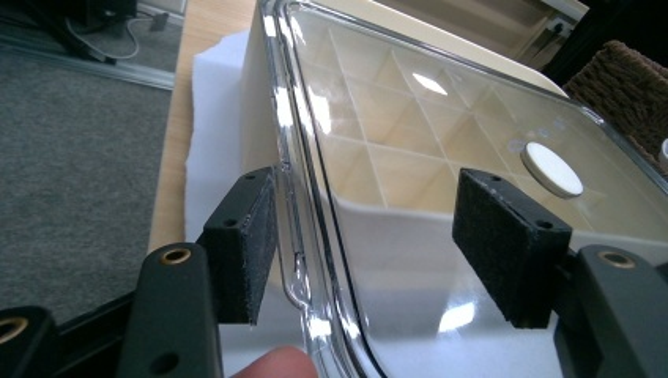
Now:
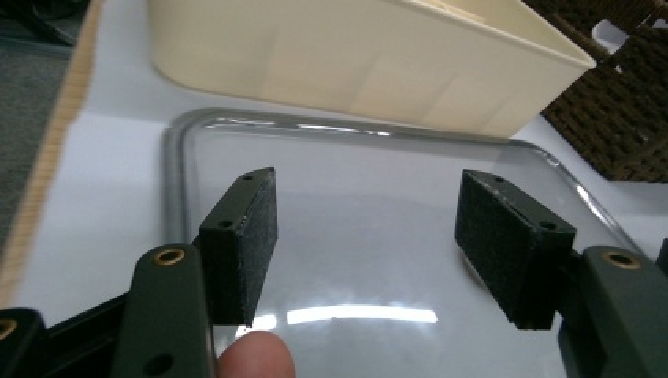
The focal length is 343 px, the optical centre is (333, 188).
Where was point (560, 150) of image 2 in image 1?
hidden
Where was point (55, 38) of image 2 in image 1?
[86, 54]
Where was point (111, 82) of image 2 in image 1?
hidden
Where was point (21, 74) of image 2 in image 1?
[49, 91]
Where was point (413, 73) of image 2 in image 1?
hidden
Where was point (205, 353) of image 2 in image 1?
on the gripper
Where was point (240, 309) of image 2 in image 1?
on the gripper
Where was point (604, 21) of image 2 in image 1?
out of view
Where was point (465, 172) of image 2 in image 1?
on the gripper
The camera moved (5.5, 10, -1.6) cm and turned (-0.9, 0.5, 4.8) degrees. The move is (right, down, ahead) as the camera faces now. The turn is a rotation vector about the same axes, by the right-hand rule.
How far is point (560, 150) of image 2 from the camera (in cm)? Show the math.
In image 1: hidden, so can't triangulate
Depth ≈ 32.0 cm
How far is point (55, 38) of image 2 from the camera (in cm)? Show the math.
In image 1: (86, 54)
Lens distortion: small
Corrected for the turn = (86, 54) rotated by (0.9, -0.5, -4.8) degrees = (69, 68)
Disparity in y = 68 - 38 = 30 px
Pixels from centre = 68 - 188 = -120 px
Depth = (focal length · move down - pixels from centre · move ahead) / disparity = (343 · 10 - (-120) · (-1.6)) / 30 = (3430 - 192) / 30 = 3238 / 30 = 107.9 cm
